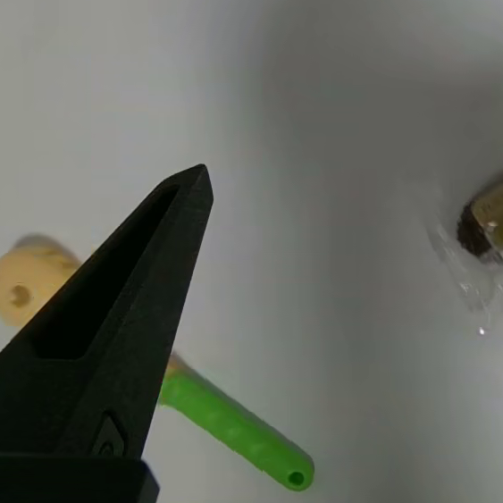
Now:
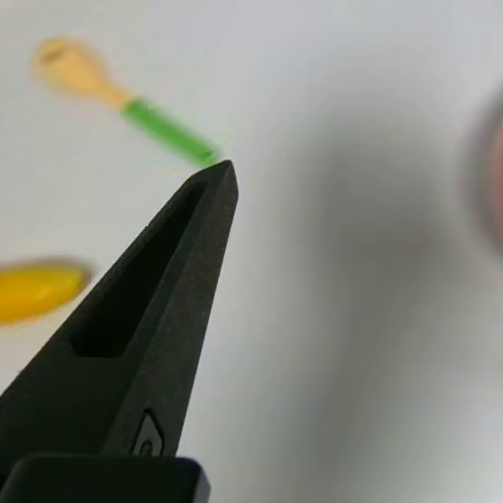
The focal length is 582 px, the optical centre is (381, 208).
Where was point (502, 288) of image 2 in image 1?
out of view
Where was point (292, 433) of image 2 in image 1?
out of view
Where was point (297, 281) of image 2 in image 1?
out of view
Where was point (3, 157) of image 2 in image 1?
out of view
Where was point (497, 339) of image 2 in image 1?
out of view
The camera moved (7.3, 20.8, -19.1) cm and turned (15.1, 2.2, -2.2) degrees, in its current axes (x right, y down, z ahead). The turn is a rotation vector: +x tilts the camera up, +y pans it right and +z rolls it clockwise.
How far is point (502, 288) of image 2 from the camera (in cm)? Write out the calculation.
Match in image 1: out of view, so can't triangulate
Depth ≈ 35.1 cm
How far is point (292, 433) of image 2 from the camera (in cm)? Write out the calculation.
Match in image 1: out of view, so can't triangulate
Depth ≈ 34.3 cm
